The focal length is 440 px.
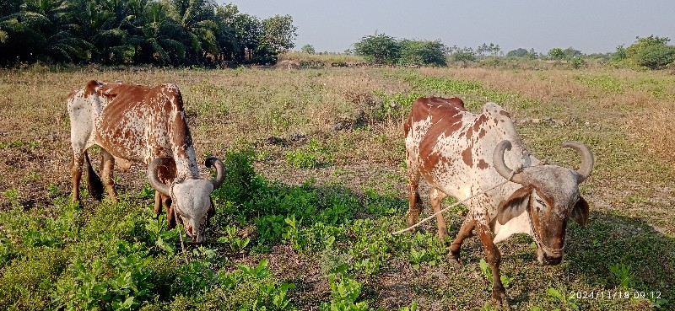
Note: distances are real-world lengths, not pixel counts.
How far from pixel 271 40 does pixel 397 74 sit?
66.0ft

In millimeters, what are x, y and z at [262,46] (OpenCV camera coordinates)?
(-7106, -10357, 41625)

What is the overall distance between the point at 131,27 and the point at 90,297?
100 ft

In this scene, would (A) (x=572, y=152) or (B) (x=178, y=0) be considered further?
(B) (x=178, y=0)

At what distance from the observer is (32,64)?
21.4m

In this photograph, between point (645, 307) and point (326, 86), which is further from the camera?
point (326, 86)

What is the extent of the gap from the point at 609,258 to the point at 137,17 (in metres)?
33.2

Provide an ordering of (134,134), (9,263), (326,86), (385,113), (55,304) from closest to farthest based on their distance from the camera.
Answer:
(55,304), (9,263), (134,134), (385,113), (326,86)

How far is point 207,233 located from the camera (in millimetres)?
5820

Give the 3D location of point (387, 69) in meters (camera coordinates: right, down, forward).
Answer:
(4.07, -6.98, 35.47)

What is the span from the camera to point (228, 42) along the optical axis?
38.7 m

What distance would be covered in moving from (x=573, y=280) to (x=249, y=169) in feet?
15.1

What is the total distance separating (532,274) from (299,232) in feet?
9.52

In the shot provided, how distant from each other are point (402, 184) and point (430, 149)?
110 inches

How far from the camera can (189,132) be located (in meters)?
5.66

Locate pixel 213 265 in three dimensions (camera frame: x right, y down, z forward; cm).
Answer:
(-147, 129, 515)

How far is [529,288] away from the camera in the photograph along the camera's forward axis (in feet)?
15.9

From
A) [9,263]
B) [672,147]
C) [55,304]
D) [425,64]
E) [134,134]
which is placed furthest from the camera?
[425,64]

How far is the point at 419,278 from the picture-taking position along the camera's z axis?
506 centimetres

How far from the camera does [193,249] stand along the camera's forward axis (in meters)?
5.17

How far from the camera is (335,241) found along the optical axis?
5785 millimetres

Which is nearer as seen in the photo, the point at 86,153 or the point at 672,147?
the point at 86,153

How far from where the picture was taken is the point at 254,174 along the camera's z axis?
688 centimetres
